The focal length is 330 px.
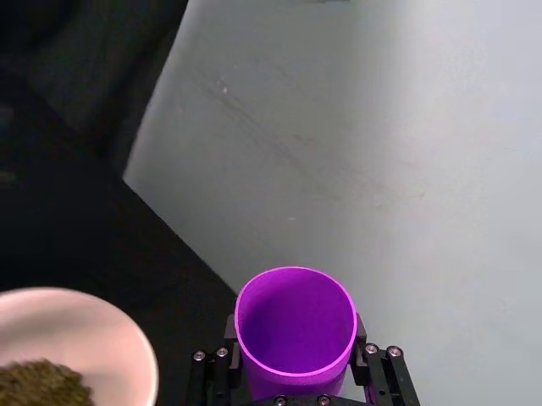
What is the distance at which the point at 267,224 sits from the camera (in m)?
0.79

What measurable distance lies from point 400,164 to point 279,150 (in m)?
0.26

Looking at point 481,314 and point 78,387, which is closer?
point 78,387

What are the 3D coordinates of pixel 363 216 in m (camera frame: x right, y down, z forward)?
(0.194, 0.028, 0.693)

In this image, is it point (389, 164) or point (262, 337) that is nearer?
point (262, 337)

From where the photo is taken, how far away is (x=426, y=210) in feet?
2.11

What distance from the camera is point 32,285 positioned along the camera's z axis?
12.99 inches

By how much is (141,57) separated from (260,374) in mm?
796

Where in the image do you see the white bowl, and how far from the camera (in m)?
(102, 338), 0.265 m

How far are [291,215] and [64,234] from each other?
0.47m

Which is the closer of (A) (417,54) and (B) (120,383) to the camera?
(B) (120,383)

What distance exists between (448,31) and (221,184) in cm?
56.6

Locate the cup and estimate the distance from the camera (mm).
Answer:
(295, 325), 171 mm

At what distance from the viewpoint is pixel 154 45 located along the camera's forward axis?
747 millimetres

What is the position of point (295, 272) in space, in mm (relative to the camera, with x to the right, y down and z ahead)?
(12, 34, 162)

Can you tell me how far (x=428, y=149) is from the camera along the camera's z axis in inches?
24.86

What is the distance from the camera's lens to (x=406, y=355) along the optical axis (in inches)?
27.07

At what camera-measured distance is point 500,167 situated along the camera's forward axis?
1.923 feet

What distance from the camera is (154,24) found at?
28.75 inches
